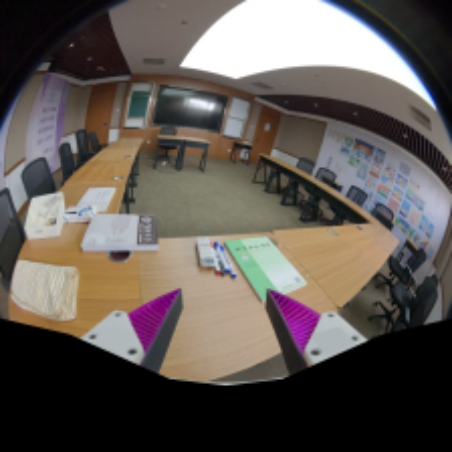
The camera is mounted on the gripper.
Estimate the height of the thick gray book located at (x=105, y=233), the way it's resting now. ~2.7 cm
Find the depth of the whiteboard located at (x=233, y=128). ~531.5 cm
